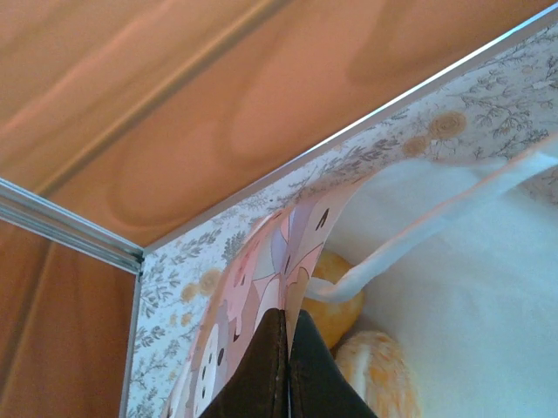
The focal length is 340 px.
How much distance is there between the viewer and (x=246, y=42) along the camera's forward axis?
1.287 feet

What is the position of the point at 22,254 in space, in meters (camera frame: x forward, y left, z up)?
(0.491, 0.375, -0.068)

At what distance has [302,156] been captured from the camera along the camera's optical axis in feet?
1.665

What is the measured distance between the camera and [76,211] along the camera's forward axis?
55.0 centimetres

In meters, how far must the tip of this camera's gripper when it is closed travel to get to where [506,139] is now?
0.343

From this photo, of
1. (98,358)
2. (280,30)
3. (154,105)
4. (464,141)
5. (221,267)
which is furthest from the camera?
(98,358)

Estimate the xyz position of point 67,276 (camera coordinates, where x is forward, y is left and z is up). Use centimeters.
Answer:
(53.3, 33.5, -10.8)

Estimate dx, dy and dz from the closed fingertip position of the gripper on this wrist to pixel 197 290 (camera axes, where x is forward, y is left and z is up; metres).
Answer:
(0.381, 0.117, -0.083)

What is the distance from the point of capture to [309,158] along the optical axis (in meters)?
0.486

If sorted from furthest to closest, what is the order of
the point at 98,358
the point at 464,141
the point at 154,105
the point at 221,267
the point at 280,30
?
1. the point at 98,358
2. the point at 221,267
3. the point at 154,105
4. the point at 280,30
5. the point at 464,141

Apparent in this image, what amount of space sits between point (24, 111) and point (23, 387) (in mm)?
342

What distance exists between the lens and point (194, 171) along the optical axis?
0.526m

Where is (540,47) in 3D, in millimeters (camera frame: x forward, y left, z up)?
(364, -283, 174)

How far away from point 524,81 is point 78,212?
63.3 cm

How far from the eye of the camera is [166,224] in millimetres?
607

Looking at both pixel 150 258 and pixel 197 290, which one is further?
pixel 150 258

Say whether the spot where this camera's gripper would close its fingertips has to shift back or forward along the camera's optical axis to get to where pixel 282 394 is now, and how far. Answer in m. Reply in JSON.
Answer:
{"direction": "back", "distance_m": 0.037}

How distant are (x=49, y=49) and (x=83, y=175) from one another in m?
0.187

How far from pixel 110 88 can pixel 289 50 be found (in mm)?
221

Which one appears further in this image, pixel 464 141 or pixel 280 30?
pixel 280 30

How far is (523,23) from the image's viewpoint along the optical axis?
0.401 m

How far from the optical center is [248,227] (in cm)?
48.1

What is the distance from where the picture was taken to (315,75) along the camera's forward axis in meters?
0.434

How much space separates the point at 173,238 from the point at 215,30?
343 mm

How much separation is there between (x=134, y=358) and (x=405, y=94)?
20.59 inches

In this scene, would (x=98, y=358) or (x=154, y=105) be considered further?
(x=98, y=358)

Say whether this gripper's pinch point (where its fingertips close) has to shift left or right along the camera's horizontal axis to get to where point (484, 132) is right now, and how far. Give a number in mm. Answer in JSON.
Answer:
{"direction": "right", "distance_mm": 212}
